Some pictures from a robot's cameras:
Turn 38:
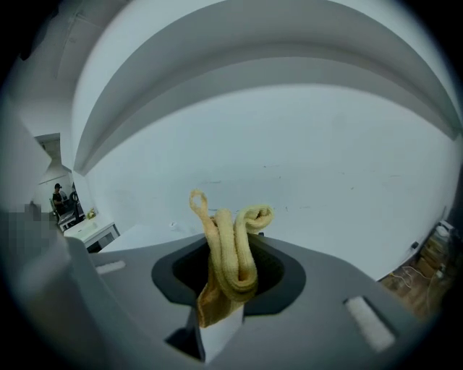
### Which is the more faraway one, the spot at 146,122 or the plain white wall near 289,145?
the spot at 146,122

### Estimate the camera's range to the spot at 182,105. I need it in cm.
about 29.2 cm

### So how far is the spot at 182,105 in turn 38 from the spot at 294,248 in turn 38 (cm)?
about 42.6 cm

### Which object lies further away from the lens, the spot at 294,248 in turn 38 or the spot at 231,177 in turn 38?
the spot at 231,177 in turn 38

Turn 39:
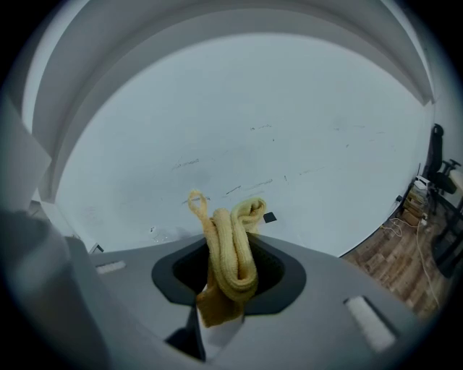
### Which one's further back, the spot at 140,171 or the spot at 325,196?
the spot at 325,196

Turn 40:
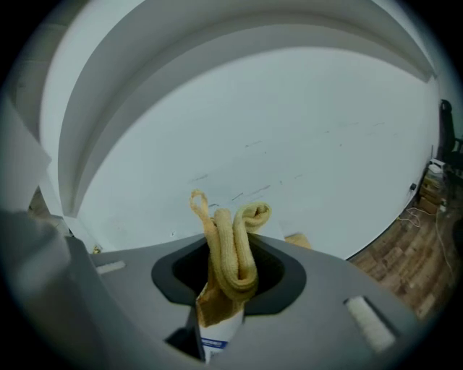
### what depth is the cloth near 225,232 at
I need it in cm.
about 8.2 cm

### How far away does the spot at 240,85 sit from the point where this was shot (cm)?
about 21.1 cm

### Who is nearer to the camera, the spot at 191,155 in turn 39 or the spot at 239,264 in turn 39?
the spot at 239,264 in turn 39

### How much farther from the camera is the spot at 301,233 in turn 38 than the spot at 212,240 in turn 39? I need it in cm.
23.1 cm

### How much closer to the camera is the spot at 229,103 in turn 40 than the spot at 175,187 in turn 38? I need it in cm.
15.0 cm

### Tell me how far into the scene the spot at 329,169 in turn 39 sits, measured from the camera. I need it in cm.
about 25.0 cm

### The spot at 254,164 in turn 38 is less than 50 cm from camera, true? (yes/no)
yes

